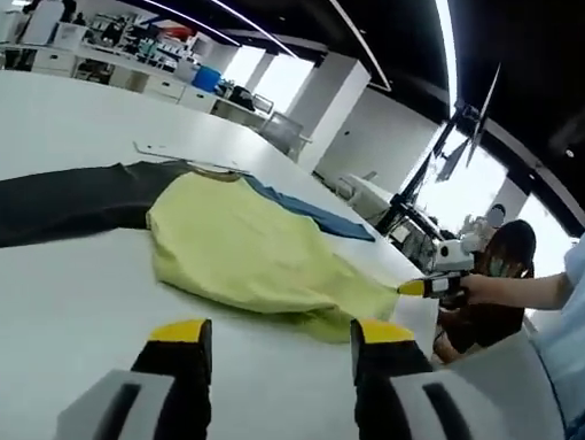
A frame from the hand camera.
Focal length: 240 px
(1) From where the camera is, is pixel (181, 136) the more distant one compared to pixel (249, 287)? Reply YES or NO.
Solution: YES
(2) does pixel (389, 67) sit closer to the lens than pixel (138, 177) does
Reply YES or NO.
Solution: NO
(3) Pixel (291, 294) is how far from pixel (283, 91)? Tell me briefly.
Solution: approx 576.2 cm
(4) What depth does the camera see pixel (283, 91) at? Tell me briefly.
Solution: About 511.0 cm from the camera.
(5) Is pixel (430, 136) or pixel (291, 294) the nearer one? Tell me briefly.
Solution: Pretty sure it's pixel (291, 294).
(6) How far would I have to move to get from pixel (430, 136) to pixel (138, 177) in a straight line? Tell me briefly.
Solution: Best guess: 509.7 cm.
